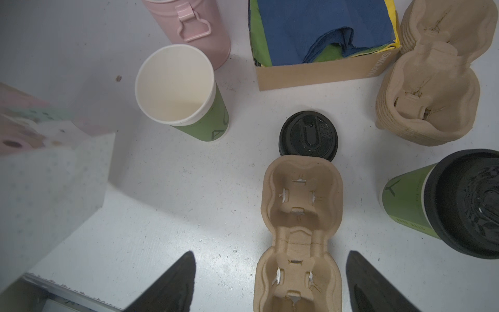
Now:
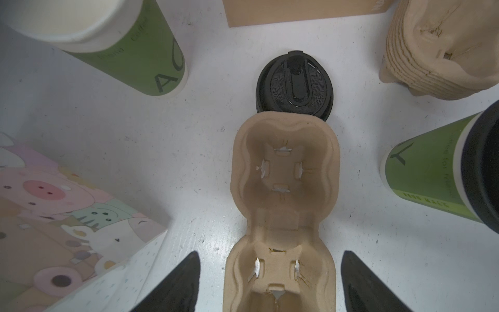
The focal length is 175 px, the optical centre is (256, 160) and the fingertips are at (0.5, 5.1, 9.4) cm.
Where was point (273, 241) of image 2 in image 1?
[292, 253]
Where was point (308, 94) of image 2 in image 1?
[318, 141]
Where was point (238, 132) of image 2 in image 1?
[267, 170]
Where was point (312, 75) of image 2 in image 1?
[321, 127]
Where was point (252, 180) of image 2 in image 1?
[276, 204]
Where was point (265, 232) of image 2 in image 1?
[285, 245]
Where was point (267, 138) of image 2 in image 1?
[287, 173]
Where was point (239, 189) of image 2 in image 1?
[267, 211]
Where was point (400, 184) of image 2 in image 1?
[393, 211]
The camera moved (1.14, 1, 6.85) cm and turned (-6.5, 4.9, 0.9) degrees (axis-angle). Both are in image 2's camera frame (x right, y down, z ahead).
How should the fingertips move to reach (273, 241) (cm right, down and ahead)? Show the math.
Same point in image 1: (292, 253)
Lens distortion: small, but non-square pixels can throw off triangulation
Estimated depth: about 16.6 cm
Right of the camera: about 1.6 cm
Down from the camera: about 7.2 cm
Offset = (right, down, depth) - fingertips = (1.6, 7.2, 16.6) - (0.5, 5.1, 9.4) = (1.1, 2.1, 7.2) cm
Between the fingers? no
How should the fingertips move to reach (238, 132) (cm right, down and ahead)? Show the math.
Same point in image 1: (267, 170)
Lens distortion: small, but non-square pixels can throw off triangulation
Estimated depth: about 16.6 cm
Right of the camera: about -1.7 cm
Down from the camera: about -2.4 cm
Offset = (right, down, depth) - fingertips = (-1.7, -2.4, 16.6) - (0.5, 5.1, 9.4) = (-2.2, -7.5, 7.2) cm
Between the fingers? no
